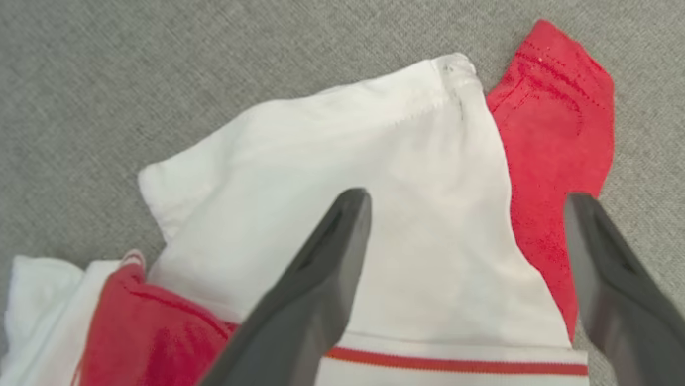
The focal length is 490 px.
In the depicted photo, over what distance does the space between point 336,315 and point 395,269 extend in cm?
7.4

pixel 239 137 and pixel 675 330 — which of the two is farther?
pixel 239 137

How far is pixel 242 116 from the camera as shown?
18.0 centimetres

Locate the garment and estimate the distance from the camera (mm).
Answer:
(379, 141), 177 mm

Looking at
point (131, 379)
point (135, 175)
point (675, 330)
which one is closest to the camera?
point (675, 330)

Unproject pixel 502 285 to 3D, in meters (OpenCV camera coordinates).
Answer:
(0.052, 0.031, 0.156)

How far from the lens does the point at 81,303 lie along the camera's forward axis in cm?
17.5

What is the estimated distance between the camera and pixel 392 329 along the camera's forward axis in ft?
0.523

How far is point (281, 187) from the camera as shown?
0.176 meters

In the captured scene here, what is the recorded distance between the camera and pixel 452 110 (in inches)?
6.84

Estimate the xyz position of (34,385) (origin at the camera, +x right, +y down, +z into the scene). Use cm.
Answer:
(-9.3, 5.9, 17.4)

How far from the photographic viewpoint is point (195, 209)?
0.183 metres

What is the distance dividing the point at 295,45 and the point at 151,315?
104 mm

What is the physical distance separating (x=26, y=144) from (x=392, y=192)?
133 mm

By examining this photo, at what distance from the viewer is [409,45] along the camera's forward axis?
0.613ft

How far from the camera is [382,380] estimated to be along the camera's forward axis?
0.504 ft

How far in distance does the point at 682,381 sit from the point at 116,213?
0.603 feet

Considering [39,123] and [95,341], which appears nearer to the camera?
[95,341]
